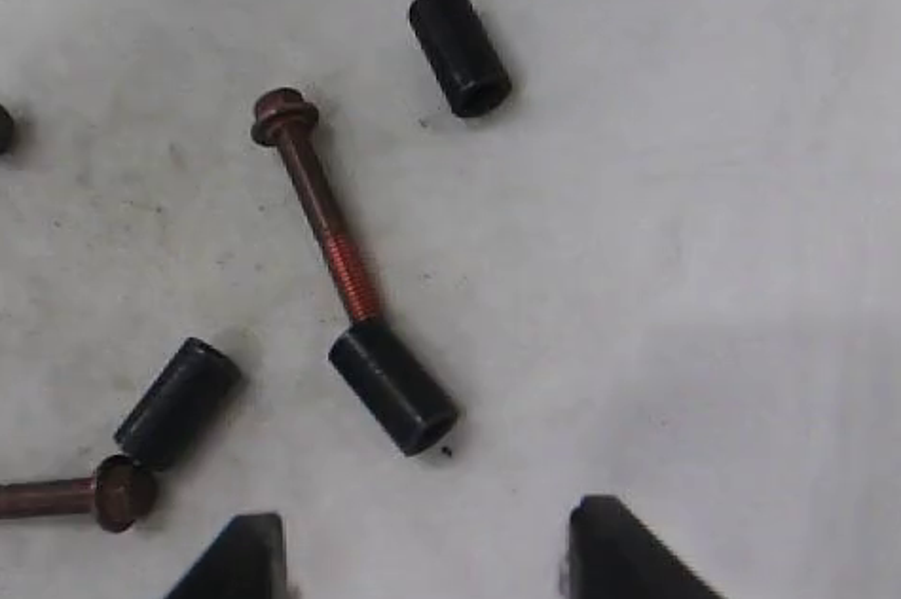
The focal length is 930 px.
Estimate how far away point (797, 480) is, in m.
0.217
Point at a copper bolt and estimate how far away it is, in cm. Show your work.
Pixel: (285, 118)
Edges: (275, 92), (347, 313)
Size in the image = sqrt((347 - 275)**2 + (313 - 92)**2) = 232 px
Physical size ~ 6.7 cm
Distance = focal length * physical size / size in the image = 930 * 6.7 / 232 = 26.9 cm
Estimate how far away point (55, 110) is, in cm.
30.7
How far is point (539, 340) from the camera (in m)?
0.242
